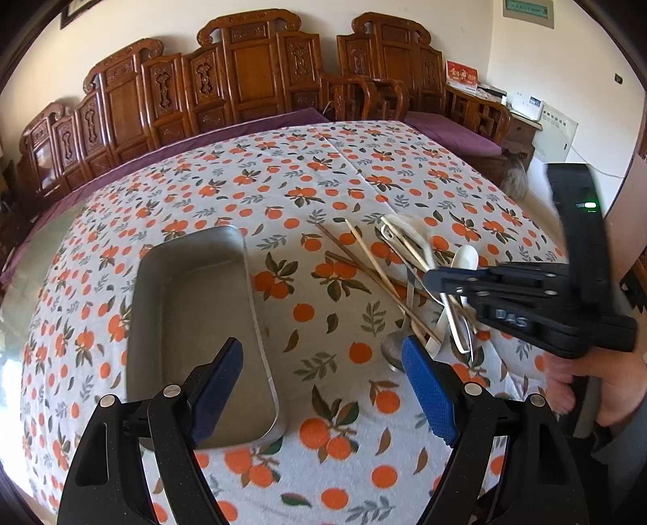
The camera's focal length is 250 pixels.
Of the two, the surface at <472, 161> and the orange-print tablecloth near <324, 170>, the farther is the surface at <472, 161>.
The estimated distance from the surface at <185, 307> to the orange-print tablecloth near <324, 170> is 32.7 cm.
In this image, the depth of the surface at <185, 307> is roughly 24.2 cm.
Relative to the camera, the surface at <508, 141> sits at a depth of 102.3 cm.
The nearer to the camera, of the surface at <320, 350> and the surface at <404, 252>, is the surface at <320, 350>.
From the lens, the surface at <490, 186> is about 42.0 cm away.
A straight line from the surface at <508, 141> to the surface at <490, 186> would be 114.9 cm long.
